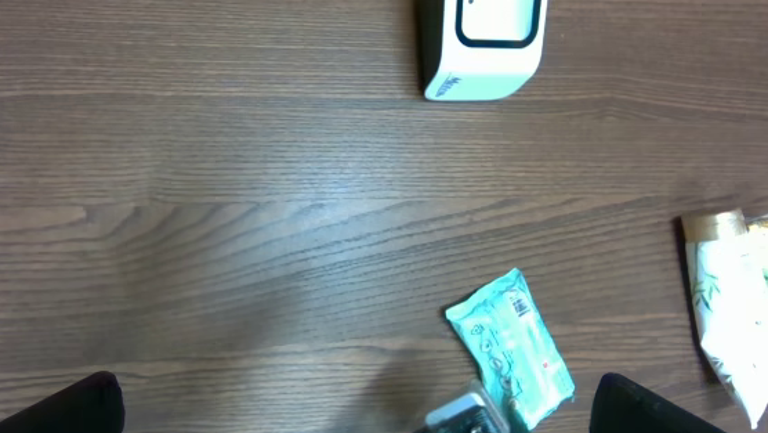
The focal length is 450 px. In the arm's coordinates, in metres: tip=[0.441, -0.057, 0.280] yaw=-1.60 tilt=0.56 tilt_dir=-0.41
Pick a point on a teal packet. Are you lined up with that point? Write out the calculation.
Teal packet: at (496, 321)
Where the gripper would land: (270, 299)
Offset right in the image ≈ 0.203 m
Offset up in the image ≈ -0.020 m
Image right, in the arm's axes = (cos(yaw), sin(yaw)) = (cos(-1.60), sin(-1.60)) = (-0.029, -1.000)
Image up, in the arm's axes = (-sin(yaw), cos(yaw)) = (1.000, -0.029)
Move = offset right × image right + offset up × image up = 0.203 × (-0.029, -1.000) + (-0.020) × (1.000, -0.029) = (-0.026, -0.202) m
Target = tip + move = (0.441, -0.057) + (-0.026, -0.202) = (0.415, -0.259) m
Length of the move = √((-0.026)² + (-0.202)²) = 0.204 m
Lined up (within 0.02 m)? 0.204 ≥ 0.02, so no
